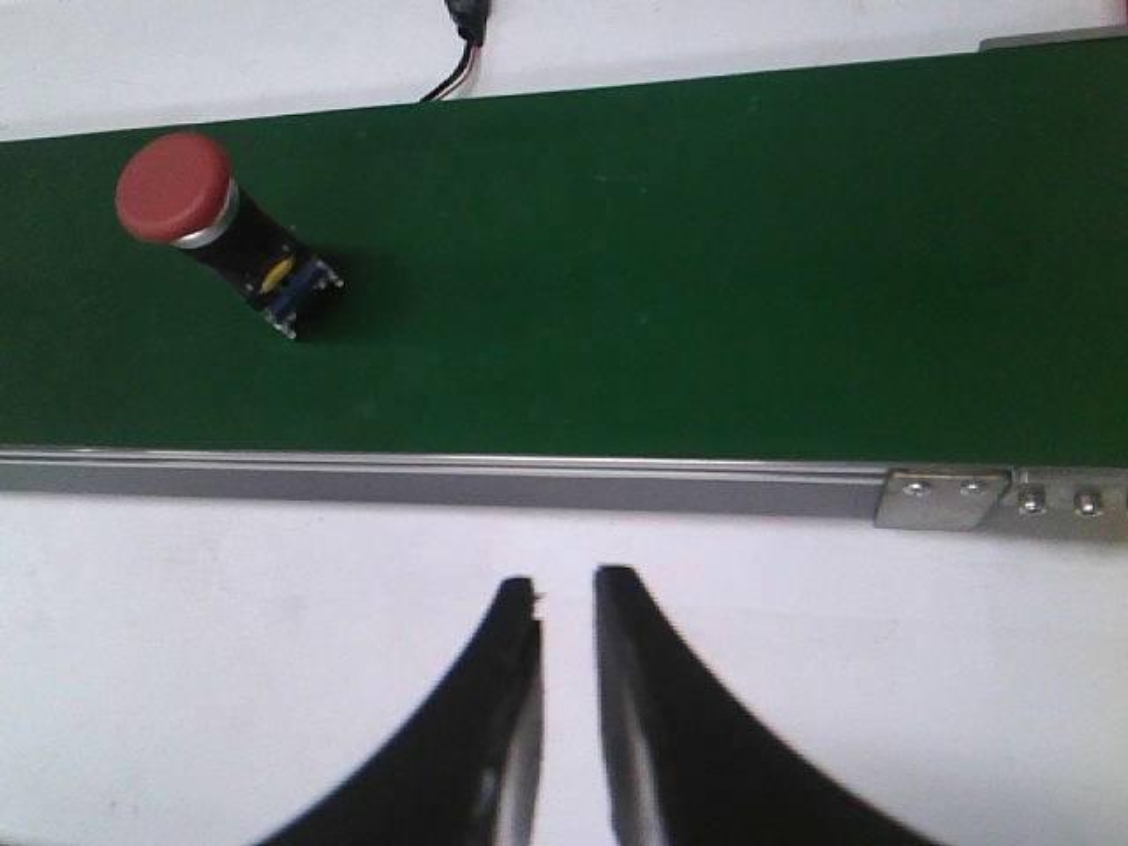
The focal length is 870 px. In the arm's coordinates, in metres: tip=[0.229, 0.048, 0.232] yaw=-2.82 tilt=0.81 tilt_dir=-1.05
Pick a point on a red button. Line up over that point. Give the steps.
Red button: at (173, 184)
Going straight down, the gripper lands at: (690, 727)
Error right in the image ≈ -0.129 m
Error up in the image ≈ 0.146 m
Image right, in the arm's axes = (cos(yaw), sin(yaw)) = (cos(-2.82), sin(-2.82)) = (-0.949, -0.316)
Image up, in the arm's axes = (-sin(yaw), cos(yaw)) = (0.316, -0.949)
Move = error right × image right + error up × image up = -0.129 × (-0.949, -0.316) + 0.146 × (0.316, -0.949) = (0.169, -0.098) m
Target = tip + move = (0.229, 0.048) + (0.169, -0.098) = (0.398, -0.050) m
Distance to move = √(0.169² + (-0.098)²) = 0.195 m
Lined up already (within 0.02 m)? 0.195 ≥ 0.02, so no
